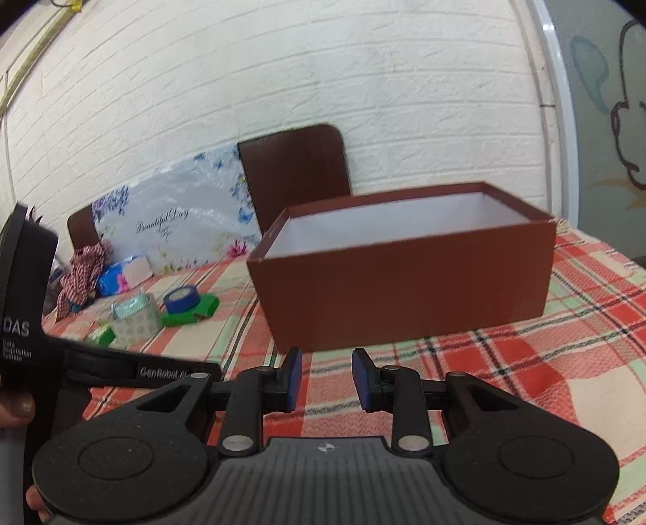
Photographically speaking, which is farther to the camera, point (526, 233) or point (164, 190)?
point (164, 190)

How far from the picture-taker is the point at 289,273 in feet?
0.802

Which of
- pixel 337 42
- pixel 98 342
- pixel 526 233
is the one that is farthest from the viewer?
pixel 337 42

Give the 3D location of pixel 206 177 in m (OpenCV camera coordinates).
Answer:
(-0.265, -0.227, 0.578)

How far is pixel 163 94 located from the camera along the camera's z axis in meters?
0.516

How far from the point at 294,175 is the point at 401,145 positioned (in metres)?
0.227

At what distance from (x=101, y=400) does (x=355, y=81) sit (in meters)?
0.677

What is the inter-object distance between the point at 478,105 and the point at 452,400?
655 mm

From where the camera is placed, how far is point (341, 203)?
392mm

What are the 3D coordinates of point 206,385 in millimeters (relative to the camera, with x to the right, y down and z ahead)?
(-38, 31, 83)

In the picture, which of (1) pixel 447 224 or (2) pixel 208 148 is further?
(2) pixel 208 148

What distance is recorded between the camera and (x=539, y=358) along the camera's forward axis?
19.7cm

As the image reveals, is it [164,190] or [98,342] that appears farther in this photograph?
[164,190]

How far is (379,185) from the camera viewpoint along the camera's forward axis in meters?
0.592

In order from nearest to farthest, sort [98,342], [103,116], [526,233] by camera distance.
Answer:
[526,233] < [98,342] < [103,116]

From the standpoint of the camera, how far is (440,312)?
0.255 m

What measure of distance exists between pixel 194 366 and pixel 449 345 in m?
0.210

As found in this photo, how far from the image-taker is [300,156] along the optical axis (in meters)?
0.555

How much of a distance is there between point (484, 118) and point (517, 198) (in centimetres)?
37.1

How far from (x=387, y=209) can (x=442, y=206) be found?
3.06 inches

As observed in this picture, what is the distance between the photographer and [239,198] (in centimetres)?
59.4

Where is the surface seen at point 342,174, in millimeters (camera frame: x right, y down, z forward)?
(27, -216, 565)

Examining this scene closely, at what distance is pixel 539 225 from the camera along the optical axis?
0.678 ft
